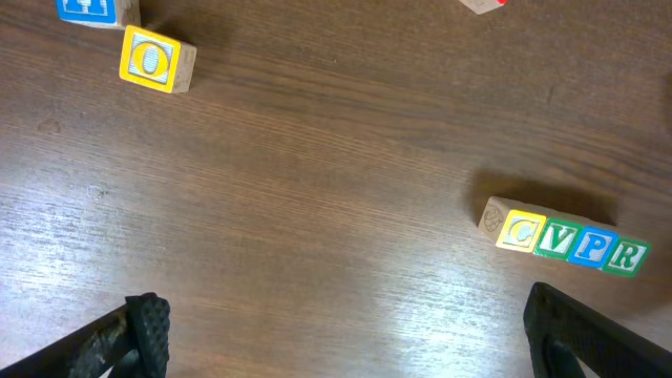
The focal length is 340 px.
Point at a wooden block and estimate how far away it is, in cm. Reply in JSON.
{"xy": [158, 57], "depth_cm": 19.5}
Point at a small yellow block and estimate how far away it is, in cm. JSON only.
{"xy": [523, 224], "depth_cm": 24.5}
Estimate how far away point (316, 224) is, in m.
0.266
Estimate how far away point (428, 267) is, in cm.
28.5
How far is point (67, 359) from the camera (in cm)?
6.3
